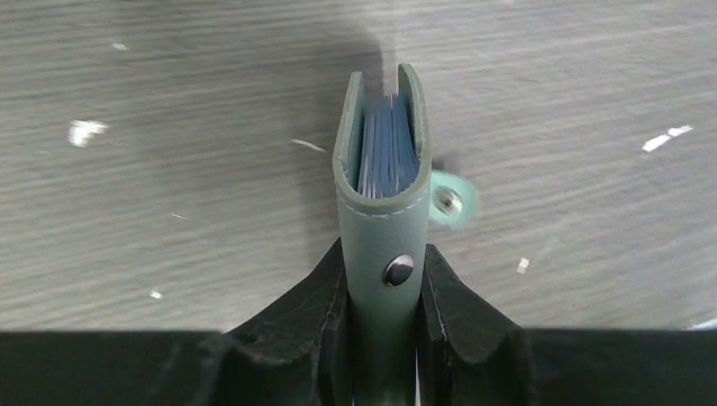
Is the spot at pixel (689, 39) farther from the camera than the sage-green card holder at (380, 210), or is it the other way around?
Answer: The spot at pixel (689, 39)
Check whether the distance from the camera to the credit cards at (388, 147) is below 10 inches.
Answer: Yes
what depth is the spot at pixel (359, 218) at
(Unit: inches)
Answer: 3.5 inches
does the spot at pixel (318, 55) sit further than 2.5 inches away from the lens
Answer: Yes
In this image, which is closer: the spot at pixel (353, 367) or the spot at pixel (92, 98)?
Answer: The spot at pixel (353, 367)
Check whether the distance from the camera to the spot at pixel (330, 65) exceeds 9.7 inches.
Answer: No
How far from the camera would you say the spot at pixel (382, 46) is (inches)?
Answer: 6.2 inches
